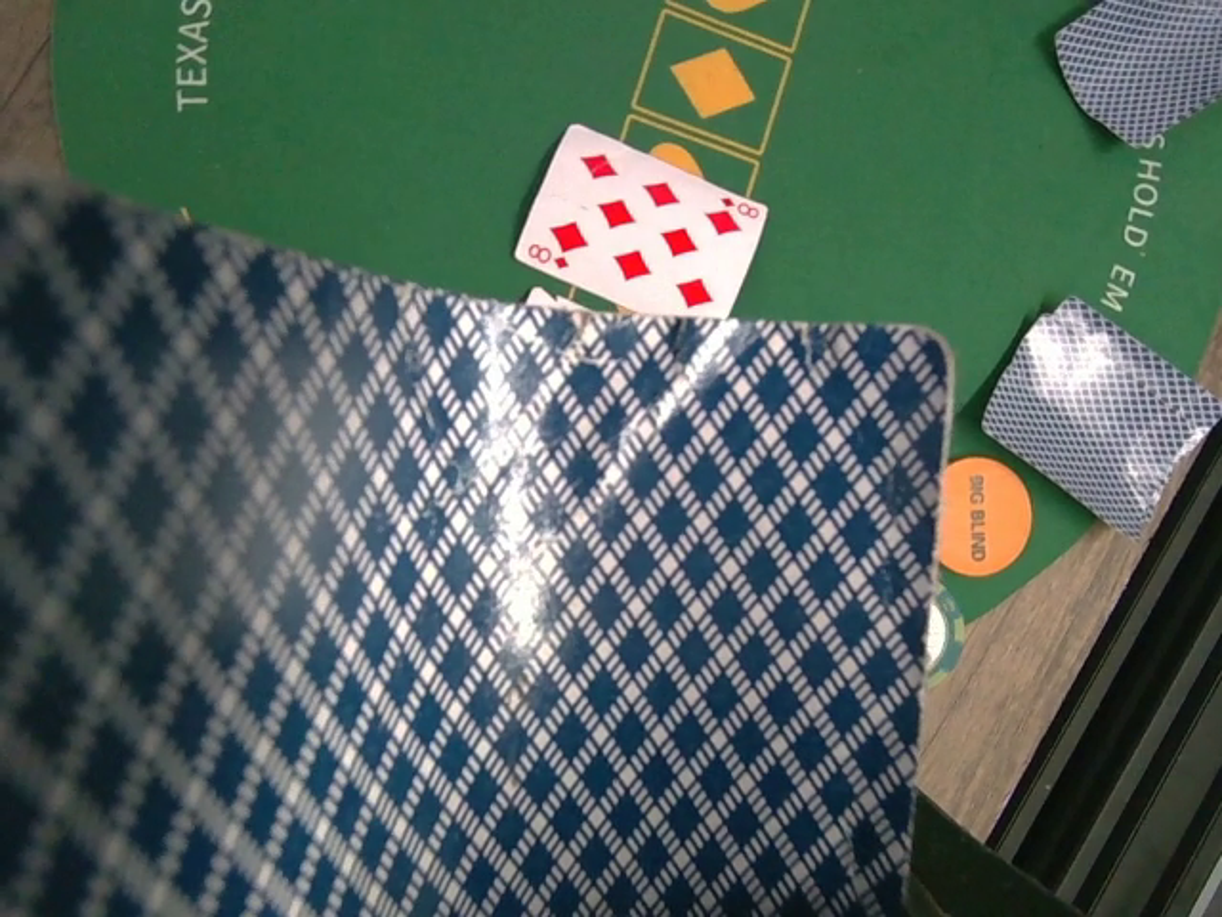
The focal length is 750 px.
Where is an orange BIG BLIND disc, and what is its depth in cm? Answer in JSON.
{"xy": [986, 501], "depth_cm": 30.3}
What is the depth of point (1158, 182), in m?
0.319
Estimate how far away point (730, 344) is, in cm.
5.1
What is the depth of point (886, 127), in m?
0.306
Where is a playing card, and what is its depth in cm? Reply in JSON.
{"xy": [634, 230], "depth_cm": 28.6}
